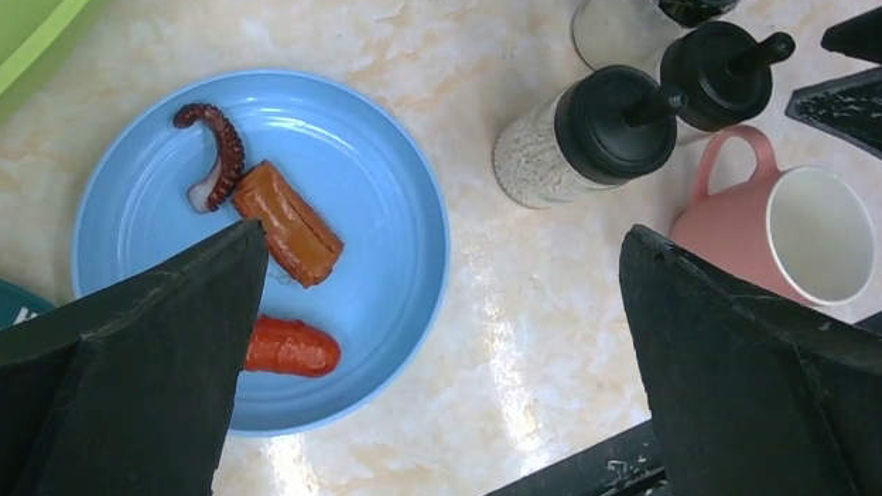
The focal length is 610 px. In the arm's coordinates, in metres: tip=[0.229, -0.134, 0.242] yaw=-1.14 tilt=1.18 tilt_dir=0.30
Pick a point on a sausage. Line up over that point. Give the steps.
Sausage: pixel (291, 348)
Going straight down, the gripper lands at: (323, 299)
Gap right in the image ~ -0.018 m
Gap up in the image ~ -0.027 m
Image right, in the arm's axes = (cos(yaw), sin(yaw)) = (cos(-1.14), sin(-1.14)) = (0.418, -0.909)
Image up, in the arm's axes = (-sin(yaw), cos(yaw)) = (0.909, 0.418)
Move = gap right * image right + gap up * image up = -0.018 * (0.418, -0.909) + (-0.027) * (0.909, 0.418) = (-0.032, 0.005) m
Goal = tip + move = (0.229, -0.134) + (-0.032, 0.005) = (0.197, -0.129) m
Length of the move = sqrt((-0.032)**2 + 0.005**2) = 0.032 m
Lined up before the move (within 0.02 m)? 0.032 >= 0.02, so no
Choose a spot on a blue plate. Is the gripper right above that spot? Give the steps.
Blue plate: pixel (313, 126)
Going straight down, the gripper lands at: (323, 299)
Gap right in the image ~ -0.012 m
Gap up in the image ~ 0.103 m
Image right, in the arm's axes = (cos(yaw), sin(yaw)) = (cos(-1.14), sin(-1.14)) = (0.418, -0.909)
Image up, in the arm's axes = (-sin(yaw), cos(yaw)) = (0.909, 0.418)
Move = gap right * image right + gap up * image up = -0.012 * (0.418, -0.909) + 0.103 * (0.909, 0.418) = (0.089, 0.054) m
Goal = tip + move = (0.229, -0.134) + (0.089, 0.054) = (0.318, -0.080) m
Length of the move = sqrt(0.089**2 + 0.054**2) = 0.104 m
Lined up (within 0.02 m)? 0.104 >= 0.02, so no
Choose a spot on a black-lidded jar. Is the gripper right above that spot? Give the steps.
Black-lidded jar: pixel (591, 140)
Going straight down, the gripper lands at: (323, 299)
Gap right in the image ~ 0.119 m
Gap up in the image ~ 0.074 m
Image right, in the arm's axes = (cos(yaw), sin(yaw)) = (cos(-1.14), sin(-1.14)) = (0.418, -0.909)
Image up, in the arm's axes = (-sin(yaw), cos(yaw)) = (0.909, 0.418)
Move = gap right * image right + gap up * image up = 0.119 * (0.418, -0.909) + 0.074 * (0.909, 0.418) = (0.117, -0.077) m
Goal = tip + move = (0.229, -0.134) + (0.117, -0.077) = (0.346, -0.211) m
Length of the move = sqrt(0.117**2 + (-0.077)**2) = 0.140 m
Lined up (within 0.02 m)? 0.140 >= 0.02, so no
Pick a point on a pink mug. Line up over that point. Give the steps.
Pink mug: pixel (812, 249)
Going straight down, the gripper lands at: (323, 299)
Gap right in the image ~ 0.304 m
Gap up in the image ~ 0.033 m
Image right, in the arm's axes = (cos(yaw), sin(yaw)) = (cos(-1.14), sin(-1.14)) = (0.418, -0.909)
Image up, in the arm's axes = (-sin(yaw), cos(yaw)) = (0.909, 0.418)
Move = gap right * image right + gap up * image up = 0.304 * (0.418, -0.909) + 0.033 * (0.909, 0.418) = (0.157, -0.263) m
Goal = tip + move = (0.229, -0.134) + (0.157, -0.263) = (0.386, -0.397) m
Length of the move = sqrt(0.157**2 + (-0.263)**2) = 0.306 m
Lined up before the move (within 0.02 m)? 0.306 >= 0.02, so no
